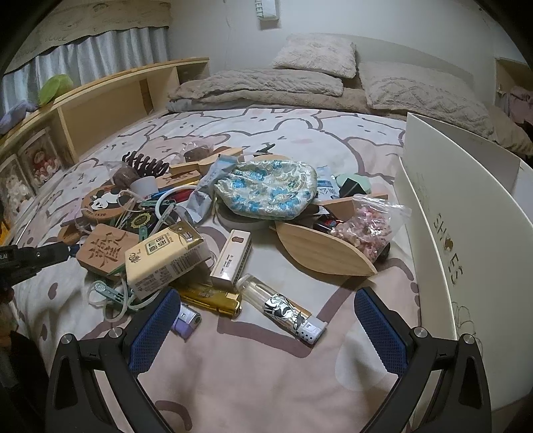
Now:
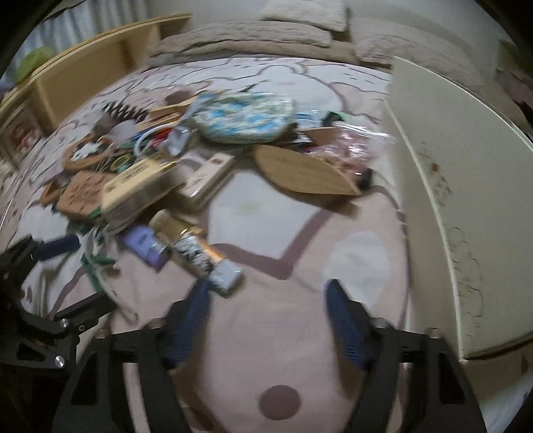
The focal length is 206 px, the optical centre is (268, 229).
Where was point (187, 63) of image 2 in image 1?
[205, 111]
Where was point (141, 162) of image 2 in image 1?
[164, 231]
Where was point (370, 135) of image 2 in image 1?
[388, 208]
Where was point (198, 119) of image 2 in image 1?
[220, 188]
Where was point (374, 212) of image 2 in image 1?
[390, 289]
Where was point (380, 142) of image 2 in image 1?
[397, 215]
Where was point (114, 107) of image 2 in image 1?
[135, 157]
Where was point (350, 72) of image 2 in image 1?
[363, 123]
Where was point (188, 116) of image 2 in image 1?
[210, 182]
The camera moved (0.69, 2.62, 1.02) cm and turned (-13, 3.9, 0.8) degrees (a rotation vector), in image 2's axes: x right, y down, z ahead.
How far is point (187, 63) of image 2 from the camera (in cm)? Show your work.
Same point in image 1: (205, 111)
Lens distortion: too large to triangulate
Depth ≈ 59.0 cm
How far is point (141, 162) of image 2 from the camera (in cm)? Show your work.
Same point in image 1: (164, 231)
Lens distortion: too large to triangulate
Depth ≈ 15.5 cm
